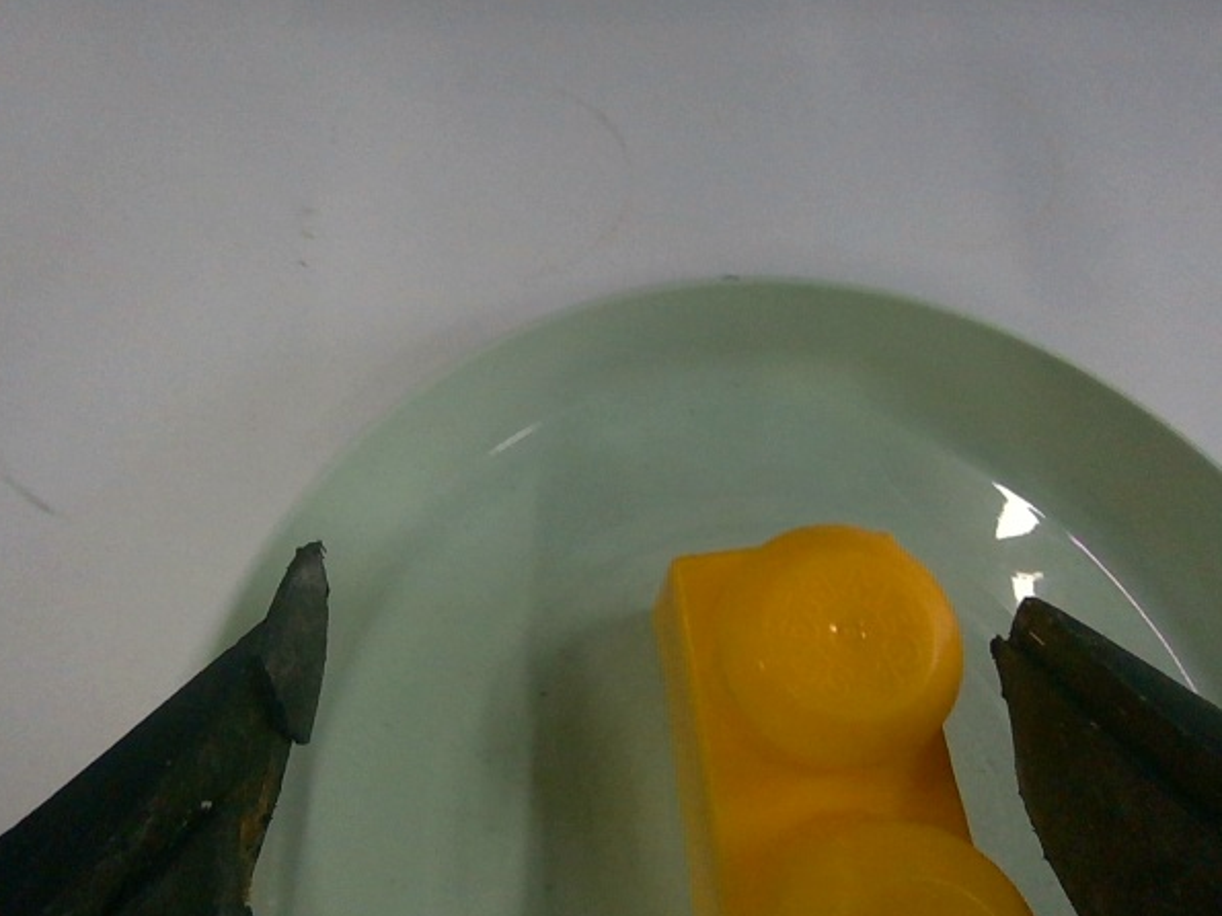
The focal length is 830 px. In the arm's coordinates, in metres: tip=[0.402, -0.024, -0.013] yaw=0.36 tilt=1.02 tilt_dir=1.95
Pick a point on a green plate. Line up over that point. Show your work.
Green plate: pixel (526, 502)
Going straight down, the gripper lands at: (653, 640)
Error right in the picture ≈ -0.020 m
Error up in the picture ≈ 0.036 m
Picture right, in the arm's axes = (cos(yaw), sin(yaw)) = (cos(0.36), sin(0.36)) = (0.936, 0.352)
Picture up, in the arm's axes = (-sin(yaw), cos(yaw)) = (-0.352, 0.936)
Move = error right * picture right + error up * picture up = -0.020 * (0.936, 0.352) + 0.036 * (-0.352, 0.936) = (-0.031, 0.027) m
Goal = tip + move = (0.402, -0.024) + (-0.031, 0.027) = (0.371, 0.003) m
Distance to move = sqrt((-0.031)^2 + 0.027^2) = 0.041 m
Lined up before moving (within 0.02 m)? 0.041 >= 0.02, so no
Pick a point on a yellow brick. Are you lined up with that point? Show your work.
Yellow brick: pixel (832, 726)
Going straight down, the gripper lands at: (653, 640)
Error right in the picture ≈ 0.018 m
Error up in the picture ≈ -0.012 m
Picture right, in the arm's axes = (cos(yaw), sin(yaw)) = (cos(0.36), sin(0.36)) = (0.936, 0.352)
Picture up, in the arm's axes = (-sin(yaw), cos(yaw)) = (-0.352, 0.936)
Move = error right * picture right + error up * picture up = 0.018 * (0.936, 0.352) + (-0.012) * (-0.352, 0.936) = (0.021, -0.005) m
Goal = tip + move = (0.402, -0.024) + (0.021, -0.005) = (0.423, -0.029) m
Distance to move = sqrt(0.021^2 + (-0.005)^2) = 0.022 m
Lined up (within 0.02 m)? 0.022 >= 0.02, so no
